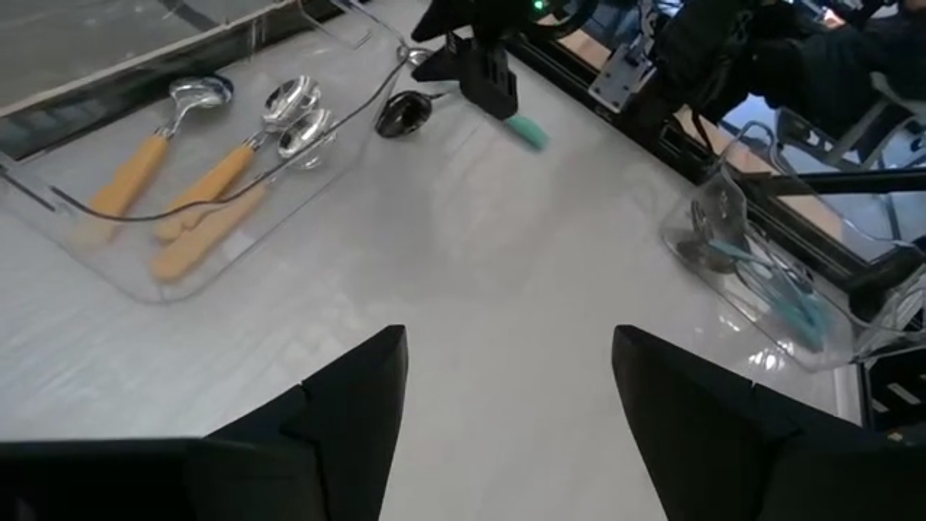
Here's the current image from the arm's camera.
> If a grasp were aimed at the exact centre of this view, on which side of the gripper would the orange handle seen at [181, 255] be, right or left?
left
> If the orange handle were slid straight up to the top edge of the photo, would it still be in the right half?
no
